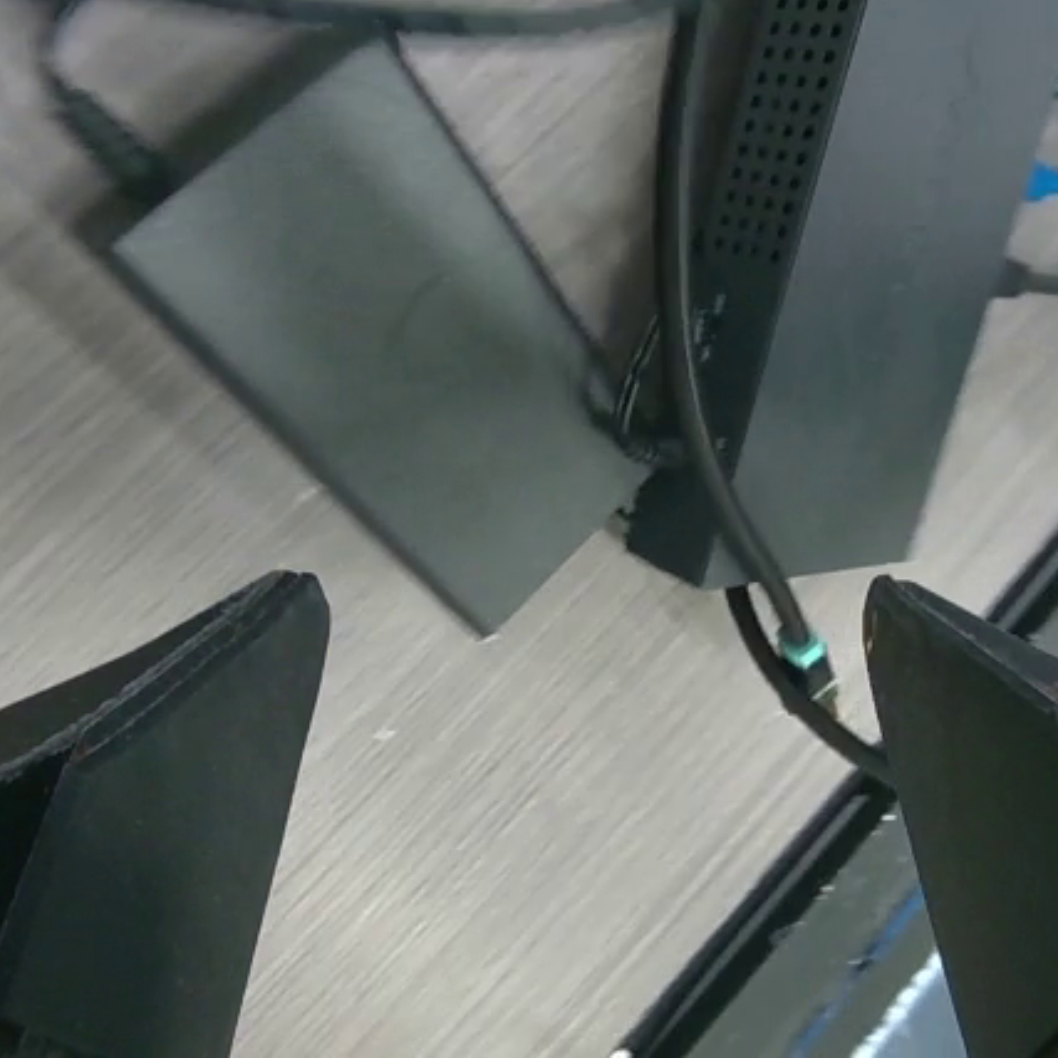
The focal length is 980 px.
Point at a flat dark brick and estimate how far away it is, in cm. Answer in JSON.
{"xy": [338, 318], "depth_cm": 16.4}
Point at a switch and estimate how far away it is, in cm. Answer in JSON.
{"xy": [880, 241], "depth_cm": 23.3}
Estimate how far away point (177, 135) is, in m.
0.174
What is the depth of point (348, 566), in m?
0.220
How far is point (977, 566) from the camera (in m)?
0.367
